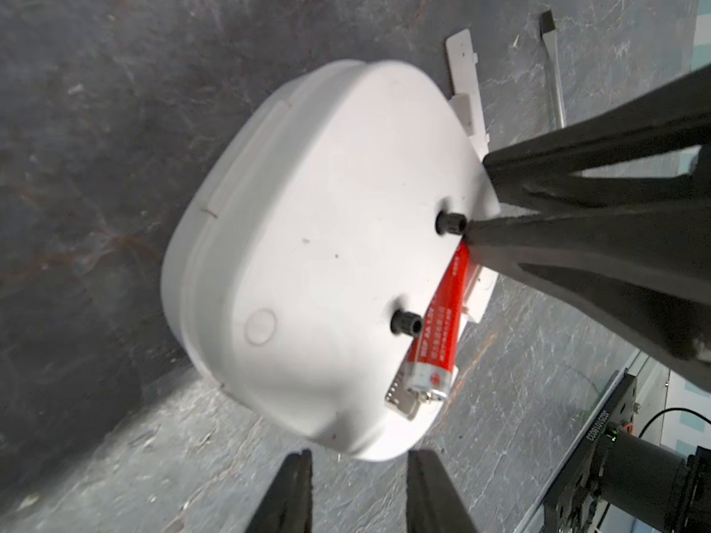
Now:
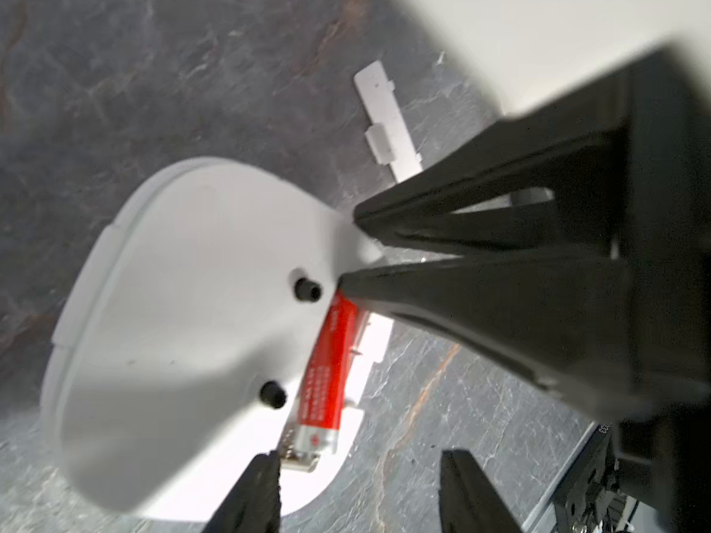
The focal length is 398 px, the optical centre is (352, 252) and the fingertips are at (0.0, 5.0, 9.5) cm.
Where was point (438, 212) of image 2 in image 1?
[586, 166]
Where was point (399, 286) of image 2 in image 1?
[562, 230]
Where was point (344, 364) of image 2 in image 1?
[458, 313]
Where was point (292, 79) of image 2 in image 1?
[394, 28]
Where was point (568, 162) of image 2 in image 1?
out of view
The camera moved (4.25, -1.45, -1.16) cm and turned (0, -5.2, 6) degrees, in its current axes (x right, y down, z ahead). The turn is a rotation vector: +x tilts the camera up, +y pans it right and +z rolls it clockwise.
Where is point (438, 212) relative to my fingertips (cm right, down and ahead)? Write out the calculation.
Same point in image 1: (586, 166)
Lens distortion: small
Without the rotation = (586, 166) rotated by (0, 5.2, -6) degrees = (626, 133)
Parallax in x = 626 - 438 = 188 px
Pixels from centre = 626 - 352 = 274 px
Depth = (focal length * move right - pixels from centre * move ahead) / parallax = (398 * 4.25 - 274 * (-1.16)) / 188 = (1691.5 - (-317.84)) / 188 = 2009.34 / 188 = 10.7 cm
Right of the camera = (x - centre x) * depth / focal length = (438 - 352) * 10.7 / 398 = 2.3 cm
Down from the camera = (y - centre y) * depth / focal length = (212 - 252) * 10.7 / 398 = -1.1 cm
From the fingertips = (right, down, depth) - fingertips = (2.3, -1.1, 10.7) - (0.0, 5.0, 9.5) = (2.3, -6.1, 1.2) cm
Between the fingers? no
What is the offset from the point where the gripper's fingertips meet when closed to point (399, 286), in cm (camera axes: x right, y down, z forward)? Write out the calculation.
Same point in image 1: (562, 230)
Lens distortion: small
Without the rotation = (562, 230) rotated by (0, 5.2, -6) degrees = (607, 204)
Parallax in x = 607 - 399 = 208 px
Pixels from centre = 607 - 352 = 255 px
Depth = (focal length * move right - pixels from centre * move ahead) / parallax = (398 * 4.25 - 255 * (-1.16)) / 208 = (1691.5 - (-295.8)) / 208 = 1987.3 / 208 = 9.6 cm
Right of the camera = (x - centre x) * depth / focal length = (399 - 352) * 9.6 / 398 = 1.1 cm
Down from the camera = (y - centre y) * depth / focal length = (286 - 252) * 9.6 / 398 = 0.8 cm
From the fingertips = (right, down, depth) - fingertips = (1.1, 0.8, 9.6) - (0.0, 5.0, 9.5) = (1.1, -4.2, 0.1) cm
Between the fingers? no
